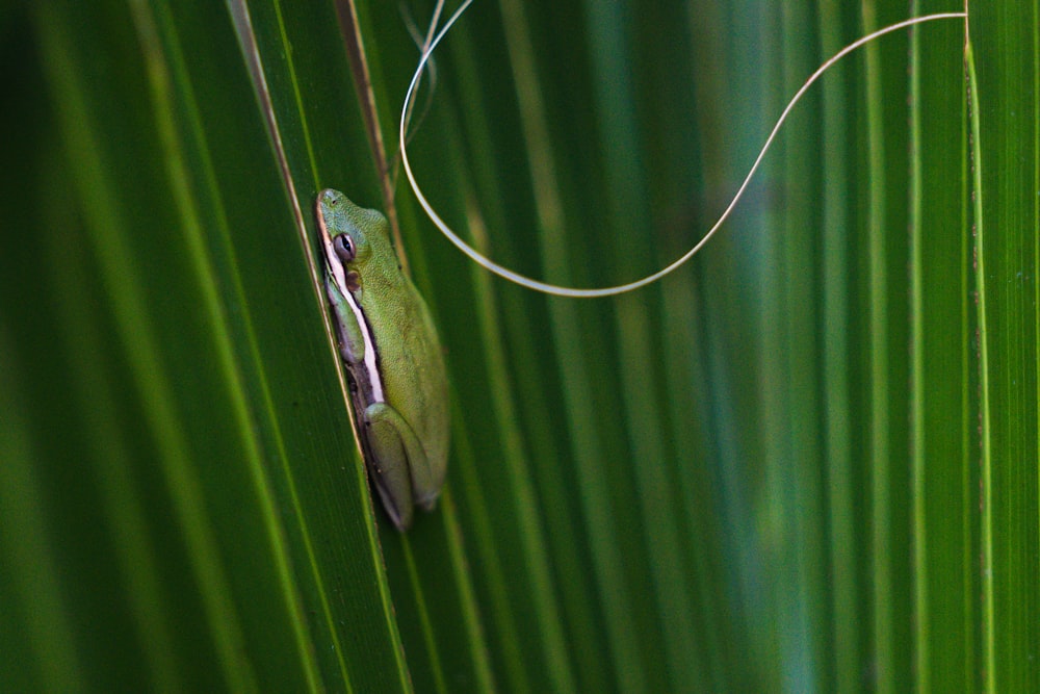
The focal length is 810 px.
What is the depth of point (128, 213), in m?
0.06
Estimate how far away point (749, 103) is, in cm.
11.1
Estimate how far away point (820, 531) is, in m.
0.11
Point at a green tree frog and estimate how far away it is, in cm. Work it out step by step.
Pixel: (387, 358)
Endpoints: (340, 193), (424, 508)
Size in pixels = sqrt((424 - 340)^2 + (508 - 193)^2) = 326 px
Physical size: about 4.0 cm
Distance = focal length * physical size / size in pixels = 810 * 4.0 / 326 = 9.9 cm
